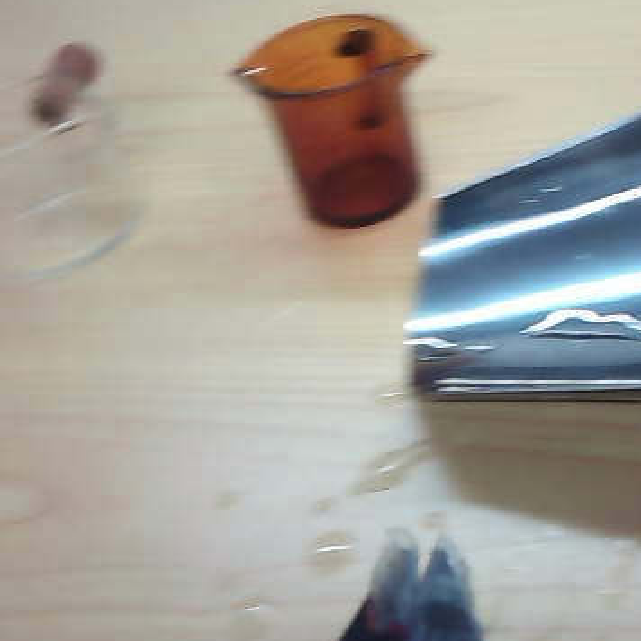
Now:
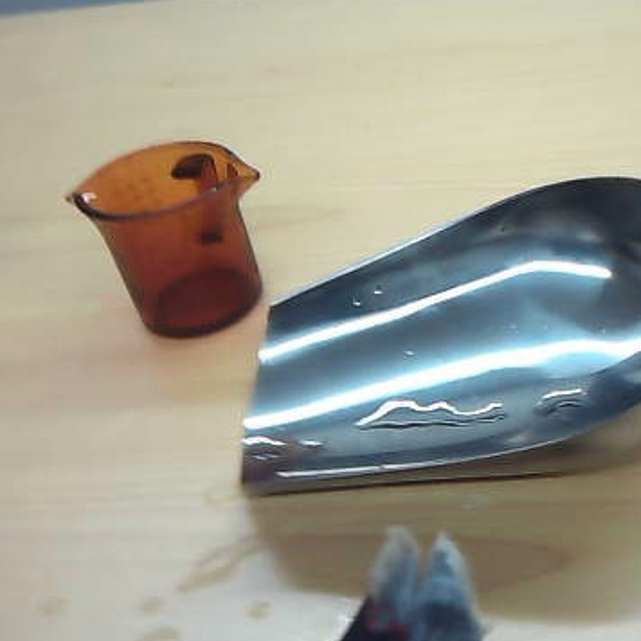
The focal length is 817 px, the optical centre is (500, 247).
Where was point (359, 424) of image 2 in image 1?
[530, 330]
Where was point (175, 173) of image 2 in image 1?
[341, 50]
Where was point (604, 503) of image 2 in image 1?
out of view
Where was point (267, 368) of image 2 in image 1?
[432, 266]
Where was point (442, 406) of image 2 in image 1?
[620, 318]
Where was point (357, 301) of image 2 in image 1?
[528, 199]
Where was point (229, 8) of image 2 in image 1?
out of view
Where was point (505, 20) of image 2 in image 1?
out of view
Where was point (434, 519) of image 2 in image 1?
[613, 441]
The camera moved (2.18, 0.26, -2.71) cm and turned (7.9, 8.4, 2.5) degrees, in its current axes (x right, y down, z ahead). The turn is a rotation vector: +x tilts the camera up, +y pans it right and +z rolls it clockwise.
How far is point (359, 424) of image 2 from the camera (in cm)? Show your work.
In image 1: (530, 330)
Lens distortion: small
With the camera's turn undone = (530, 330) rotated by (-7.9, -8.4, -2.5) degrees = (415, 448)
Disparity in x = 415 - 359 = 56 px
Pixels from centre = 415 - 500 = -85 px
Depth = (focal length * move right - pixels from centre * move ahead) / disparity = (817 * 2.18 - (-85) * (-2.71)) / 56 = (1781.06 - 230.35) / 56 = 1550.71 / 56 = 27.7 cm
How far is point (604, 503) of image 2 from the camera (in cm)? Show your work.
In image 1: out of view, so can't triangulate
Depth by eye: about 25.1 cm
